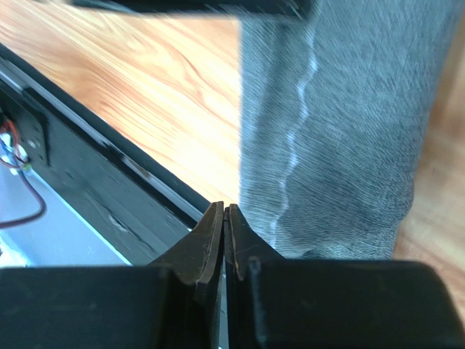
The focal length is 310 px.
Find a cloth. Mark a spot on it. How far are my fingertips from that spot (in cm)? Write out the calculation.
Where the fingertips would meet: at (222, 209), depth ≈ 14.9 cm
Cloth: at (342, 69), depth ≈ 13.0 cm
Ahead = object depth - fingertip depth = 13.0 - 14.9 = -1.9 cm
Right of the fingertips ≈ 5.0 cm
Down from the fingertips ≈ -6.1 cm
Distance = sqrt(ahead^2 + right^2 + down^2) = sqrt((-1.9)^2 + 5.0^2 + (-6.1)^2) = 8.1 cm
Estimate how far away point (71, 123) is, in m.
0.32
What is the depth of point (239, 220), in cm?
11.7
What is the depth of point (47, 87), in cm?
31.6
